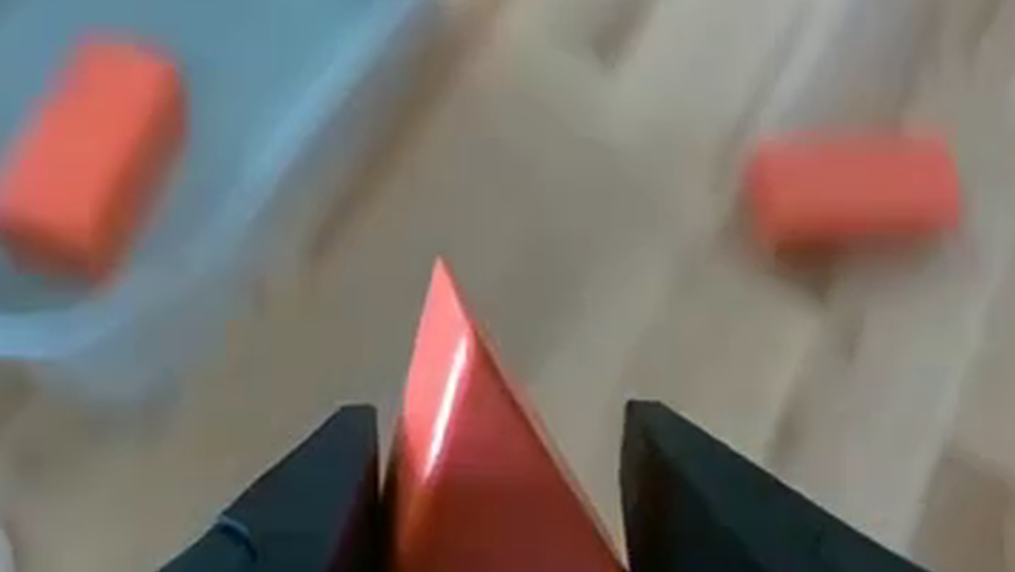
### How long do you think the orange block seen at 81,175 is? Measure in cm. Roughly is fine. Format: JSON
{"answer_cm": 7}

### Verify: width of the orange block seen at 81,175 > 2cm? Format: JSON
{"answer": true}

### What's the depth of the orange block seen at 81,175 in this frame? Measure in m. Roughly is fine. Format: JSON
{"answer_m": 0.24}

